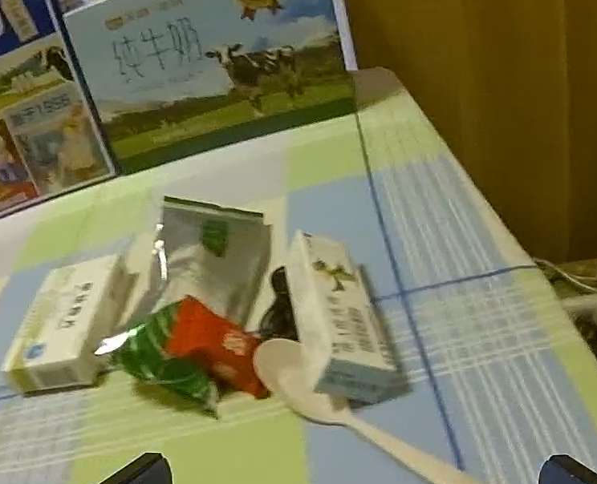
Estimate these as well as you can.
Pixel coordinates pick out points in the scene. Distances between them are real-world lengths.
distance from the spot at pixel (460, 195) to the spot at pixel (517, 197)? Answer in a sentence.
The spot at pixel (517, 197) lies at a distance from the spot at pixel (460, 195) of about 476 millimeters.
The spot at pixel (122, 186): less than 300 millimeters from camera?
no
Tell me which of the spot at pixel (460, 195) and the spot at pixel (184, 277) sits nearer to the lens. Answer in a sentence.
Between the spot at pixel (460, 195) and the spot at pixel (184, 277), the one closer to the camera is the spot at pixel (184, 277).
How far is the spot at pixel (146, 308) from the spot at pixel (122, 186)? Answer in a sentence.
The spot at pixel (122, 186) lies at a distance from the spot at pixel (146, 308) of about 312 millimeters.
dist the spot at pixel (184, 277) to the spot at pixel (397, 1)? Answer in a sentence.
Taking depth into account, the spot at pixel (184, 277) and the spot at pixel (397, 1) are 508 millimeters apart.
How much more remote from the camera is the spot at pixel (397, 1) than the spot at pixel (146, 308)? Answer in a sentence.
Along the optical axis, the spot at pixel (397, 1) lies beyond the spot at pixel (146, 308) by 343 millimeters.
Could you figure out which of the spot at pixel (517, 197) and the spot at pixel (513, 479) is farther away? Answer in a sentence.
Comparing the spot at pixel (513, 479) and the spot at pixel (517, 197), the more distant object is the spot at pixel (517, 197).
